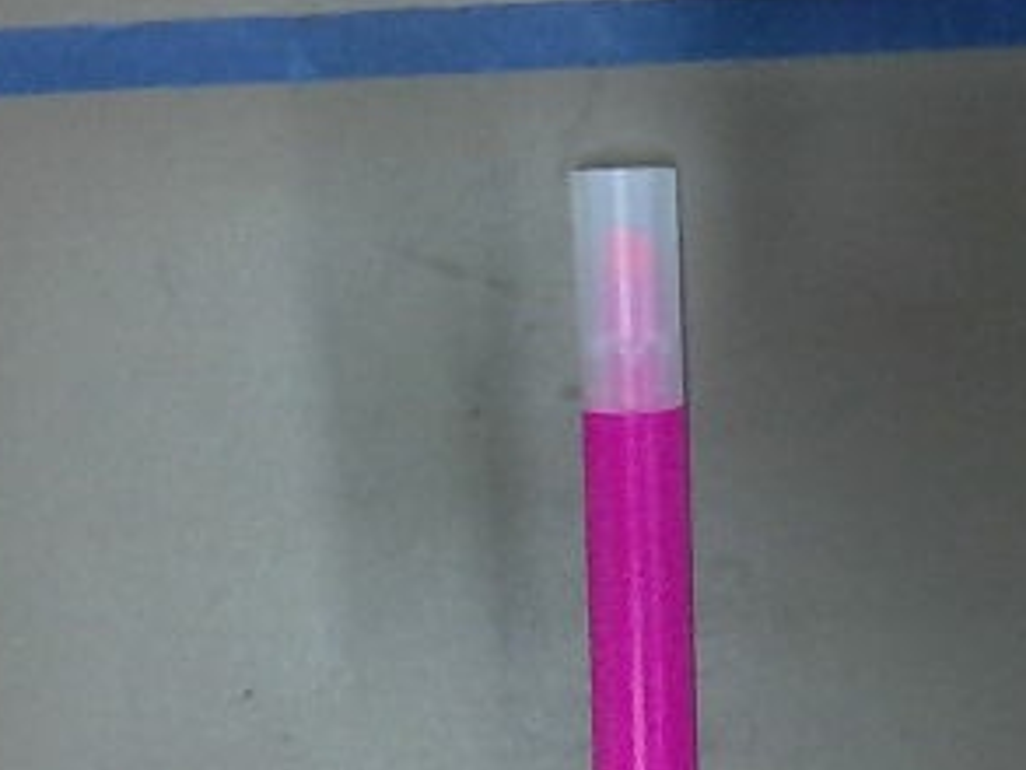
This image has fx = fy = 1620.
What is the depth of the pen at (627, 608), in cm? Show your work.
Physical span ≈ 1.4 cm
Edge pixels: (589, 610), (691, 606)
Span in pixels = √((691 - 589)² + (610 - 606)²) = 102 px
Depth = focal length × physical span / span in pixels = 1620 × 1.4 / 102 = 22.2 cm
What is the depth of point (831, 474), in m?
0.241
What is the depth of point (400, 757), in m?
0.248
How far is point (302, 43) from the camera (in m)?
0.235
